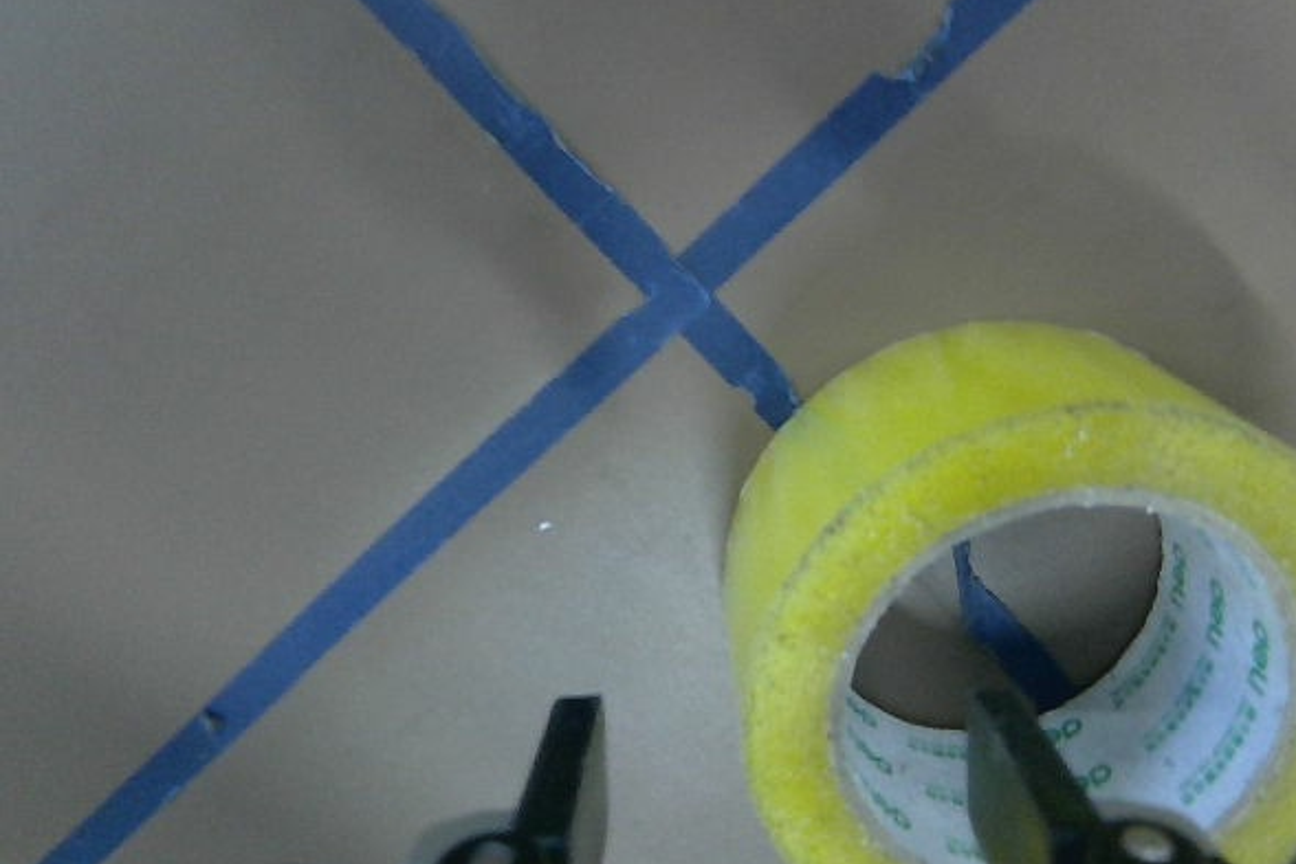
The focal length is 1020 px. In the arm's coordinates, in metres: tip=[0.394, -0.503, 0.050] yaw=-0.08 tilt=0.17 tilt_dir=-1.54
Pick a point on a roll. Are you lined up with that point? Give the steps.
Roll: pixel (1235, 720)
Where the gripper would land: (782, 725)
Error right in the image ≈ 0.086 m
Error up in the image ≈ -0.014 m
Image right, in the arm's axes = (cos(yaw), sin(yaw)) = (cos(-0.08), sin(-0.08)) = (0.997, -0.080)
Image up, in the arm's axes = (-sin(yaw), cos(yaw)) = (0.080, 0.997)
Move = error right × image right + error up × image up = 0.086 × (0.997, -0.080) + (-0.014) × (0.080, 0.997) = (0.085, -0.021) m
Goal = tip + move = (0.394, -0.503) + (0.085, -0.021) = (0.479, -0.524) m
Length of the move = √(0.085² + (-0.021)²) = 0.088 m
Lined up (within 0.02 m)? 0.088 ≥ 0.02, so no
